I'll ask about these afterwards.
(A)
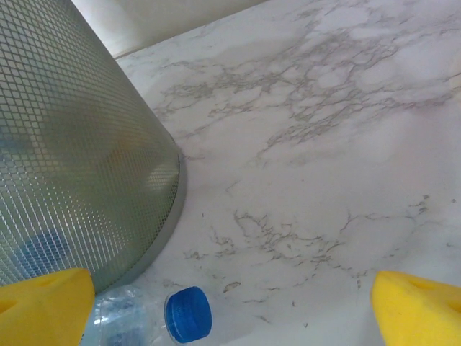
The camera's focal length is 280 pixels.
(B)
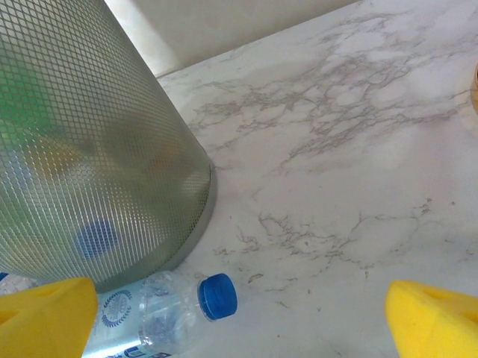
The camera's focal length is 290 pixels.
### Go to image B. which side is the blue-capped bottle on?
Left

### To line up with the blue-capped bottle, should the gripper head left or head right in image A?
Left

